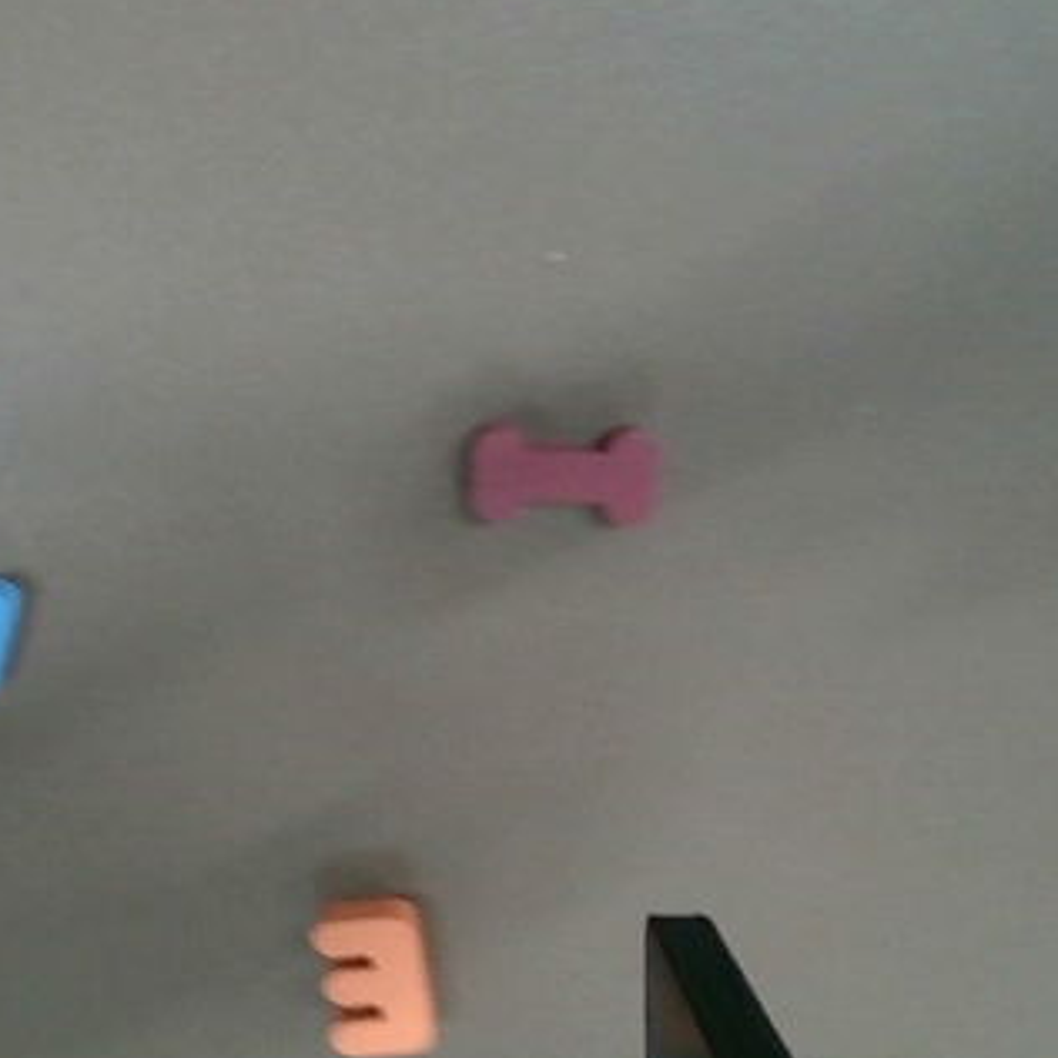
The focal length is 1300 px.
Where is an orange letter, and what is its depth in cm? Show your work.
Location: (376, 986)
Edge pixels: (322, 986), (425, 970)
Span in the image = √((425 − 322)² + (986 − 970)²) = 104 px
True span ≈ 2.1 cm
Depth = focal length × true span ÷ span in the image = 1300 × 2.1 ÷ 104 = 26.2 cm
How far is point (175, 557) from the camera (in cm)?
24.9
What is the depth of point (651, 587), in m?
0.241
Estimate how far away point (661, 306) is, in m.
0.228
